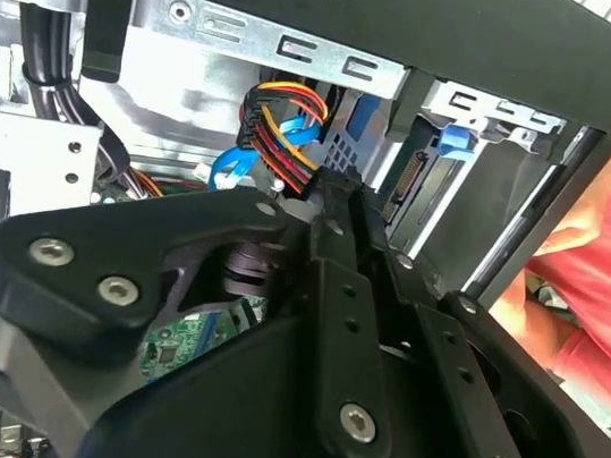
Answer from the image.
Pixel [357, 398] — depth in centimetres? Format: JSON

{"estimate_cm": 6.7}

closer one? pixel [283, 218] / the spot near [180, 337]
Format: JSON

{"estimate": "pixel [283, 218]"}

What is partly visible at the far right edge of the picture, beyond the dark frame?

A person in red clothing

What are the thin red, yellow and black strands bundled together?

Electrical wires

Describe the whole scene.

A black robotic gripper reaches into an open computer-like case with metal brackets, cables and a green circuit board. Colourful wires are bundled near the gripper's tip. A person in red is partly visible beside the case.

